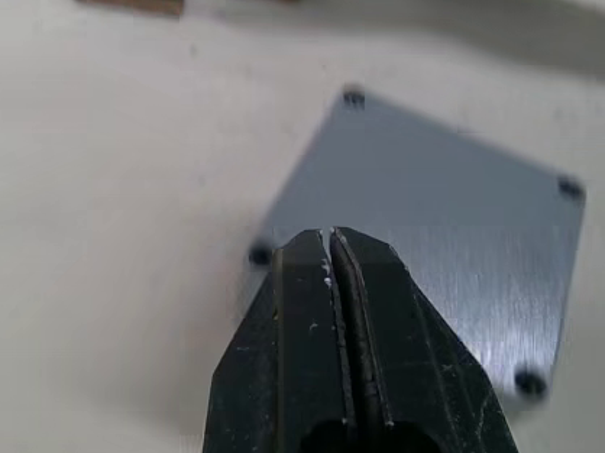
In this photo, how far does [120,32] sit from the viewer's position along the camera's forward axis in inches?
9.52

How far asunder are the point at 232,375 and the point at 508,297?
9.4 cm

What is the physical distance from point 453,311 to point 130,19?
0.194 m

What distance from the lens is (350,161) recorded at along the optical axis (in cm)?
15.6

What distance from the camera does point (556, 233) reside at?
152 mm

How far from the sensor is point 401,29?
272 millimetres

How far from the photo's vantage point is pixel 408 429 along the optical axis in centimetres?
5.8

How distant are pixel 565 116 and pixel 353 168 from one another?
0.151 meters

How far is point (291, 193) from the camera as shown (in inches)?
5.78

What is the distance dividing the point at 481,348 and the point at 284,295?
0.246 feet

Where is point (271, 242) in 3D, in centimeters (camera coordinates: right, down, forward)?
(-0.8, 0.4, 13.6)

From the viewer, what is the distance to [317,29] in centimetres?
26.3

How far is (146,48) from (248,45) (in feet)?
0.146

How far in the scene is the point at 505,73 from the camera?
0.880ft

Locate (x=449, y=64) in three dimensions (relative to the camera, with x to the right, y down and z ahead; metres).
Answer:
(0.068, -0.075, 0.264)

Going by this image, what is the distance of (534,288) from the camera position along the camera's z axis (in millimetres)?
142

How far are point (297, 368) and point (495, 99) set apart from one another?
0.225 meters

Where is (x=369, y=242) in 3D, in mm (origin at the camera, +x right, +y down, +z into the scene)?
(10, 2, 85)
